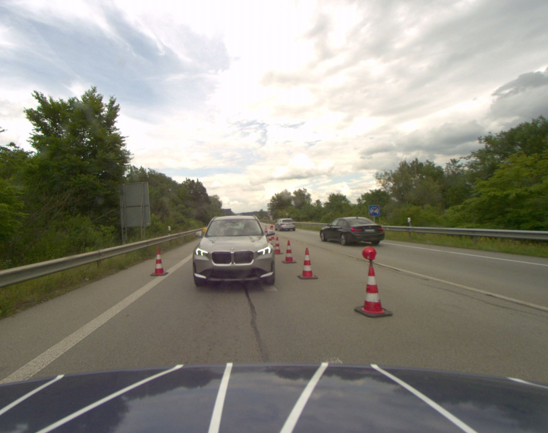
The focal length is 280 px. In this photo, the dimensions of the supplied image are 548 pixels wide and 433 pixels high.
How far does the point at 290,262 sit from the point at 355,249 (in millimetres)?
5798

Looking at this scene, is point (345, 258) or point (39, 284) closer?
point (39, 284)

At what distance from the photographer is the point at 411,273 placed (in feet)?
28.0

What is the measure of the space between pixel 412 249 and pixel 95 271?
12888mm

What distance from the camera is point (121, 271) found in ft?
27.6

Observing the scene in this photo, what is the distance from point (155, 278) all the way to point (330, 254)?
25.2 ft

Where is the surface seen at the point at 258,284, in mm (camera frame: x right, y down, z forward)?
(-370, 1352, 5618)

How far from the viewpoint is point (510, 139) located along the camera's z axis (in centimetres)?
6913

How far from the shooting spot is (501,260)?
10.5m

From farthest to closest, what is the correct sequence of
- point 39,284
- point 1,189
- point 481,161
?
1. point 481,161
2. point 1,189
3. point 39,284

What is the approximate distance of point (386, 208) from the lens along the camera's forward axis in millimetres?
43996

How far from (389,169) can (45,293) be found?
163 feet

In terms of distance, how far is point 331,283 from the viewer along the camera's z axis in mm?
7311

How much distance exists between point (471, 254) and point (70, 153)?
60.4ft

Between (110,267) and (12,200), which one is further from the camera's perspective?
(110,267)

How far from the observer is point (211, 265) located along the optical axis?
18.4 feet

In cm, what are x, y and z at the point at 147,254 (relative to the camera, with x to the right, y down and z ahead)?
(-562, 168, 1166)

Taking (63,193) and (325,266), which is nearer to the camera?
(325,266)

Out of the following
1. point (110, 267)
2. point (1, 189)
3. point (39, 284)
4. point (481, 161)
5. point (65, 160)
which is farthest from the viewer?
point (481, 161)

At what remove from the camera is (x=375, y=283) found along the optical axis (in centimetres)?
438

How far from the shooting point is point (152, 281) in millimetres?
7294

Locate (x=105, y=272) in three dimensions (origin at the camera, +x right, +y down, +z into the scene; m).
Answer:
(-5.24, 1.75, 7.97)

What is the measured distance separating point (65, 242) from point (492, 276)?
1443 cm
